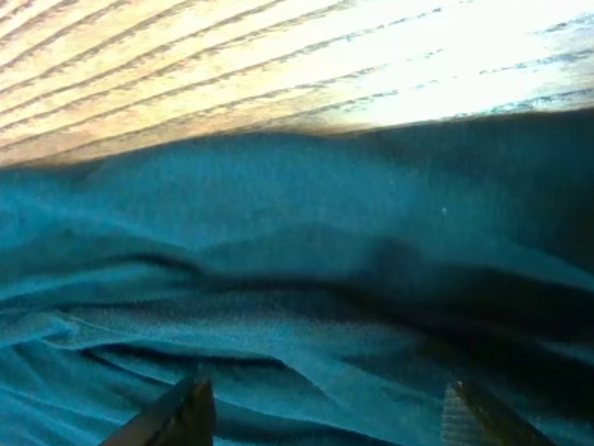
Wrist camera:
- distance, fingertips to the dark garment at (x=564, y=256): 7 centimeters
